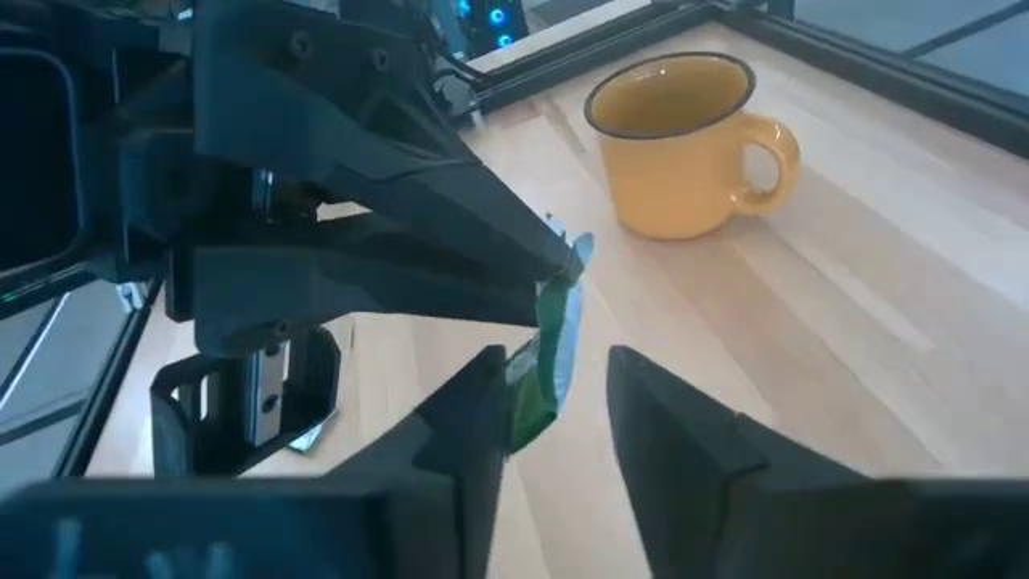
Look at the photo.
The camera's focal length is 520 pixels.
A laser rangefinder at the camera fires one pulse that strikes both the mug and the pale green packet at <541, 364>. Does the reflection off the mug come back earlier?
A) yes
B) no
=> B
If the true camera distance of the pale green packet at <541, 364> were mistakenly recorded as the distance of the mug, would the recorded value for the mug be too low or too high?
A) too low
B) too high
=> A
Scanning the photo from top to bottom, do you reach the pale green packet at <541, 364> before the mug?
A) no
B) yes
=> A
